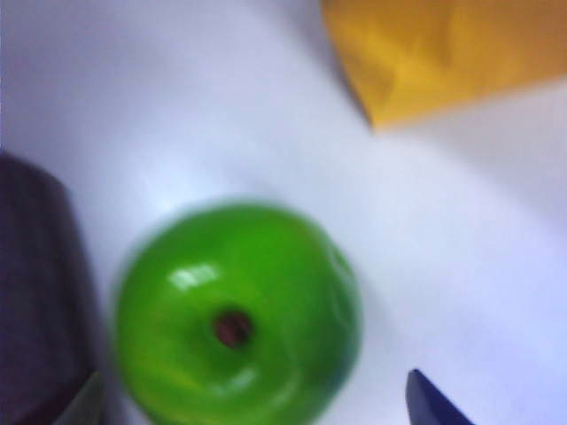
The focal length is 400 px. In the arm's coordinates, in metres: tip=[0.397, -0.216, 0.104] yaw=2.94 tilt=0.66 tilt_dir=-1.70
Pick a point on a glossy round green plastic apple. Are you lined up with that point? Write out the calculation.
Glossy round green plastic apple: at (239, 314)
Where the gripper would land if lowered straight down: (252, 372)
Offset right in the picture ≈ -0.004 m
Offset up in the picture ≈ 0.014 m
Picture right, in the arm's axes = (cos(yaw), sin(yaw)) = (cos(2.94), sin(2.94)) = (-0.980, 0.200)
Picture up, in the arm's axes = (-sin(yaw), cos(yaw)) = (-0.200, -0.980)
Move = offset right × picture right + offset up × picture up = -0.004 × (-0.980, 0.200) + 0.014 × (-0.200, -0.980) = (0.001, -0.015) m
New position = tip + move = (0.397, -0.216) + (0.001, -0.015) = (0.398, -0.231) m
Length of the move = √(0.001² + (-0.015)²) = 0.015 m
Lined up (within 0.02 m)? 0.015 < 0.02, so yes
